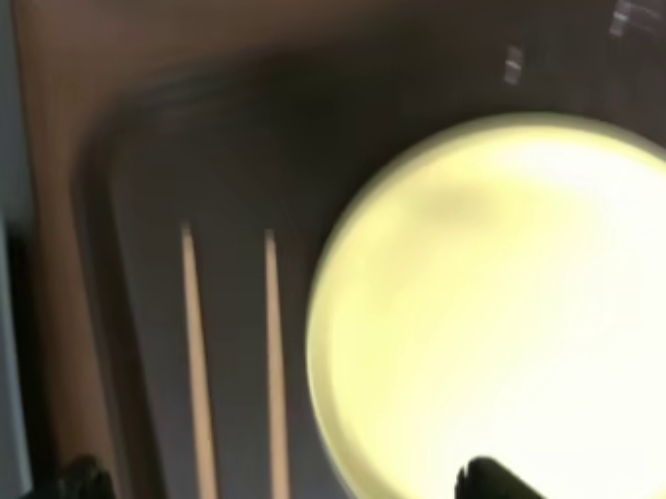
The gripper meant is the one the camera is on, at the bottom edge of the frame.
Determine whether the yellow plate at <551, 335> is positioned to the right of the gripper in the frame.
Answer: yes
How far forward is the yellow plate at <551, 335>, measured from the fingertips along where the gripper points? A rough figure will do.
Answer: 6 inches
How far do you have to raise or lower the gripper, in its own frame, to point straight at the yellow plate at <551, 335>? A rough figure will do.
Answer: down by 3 inches
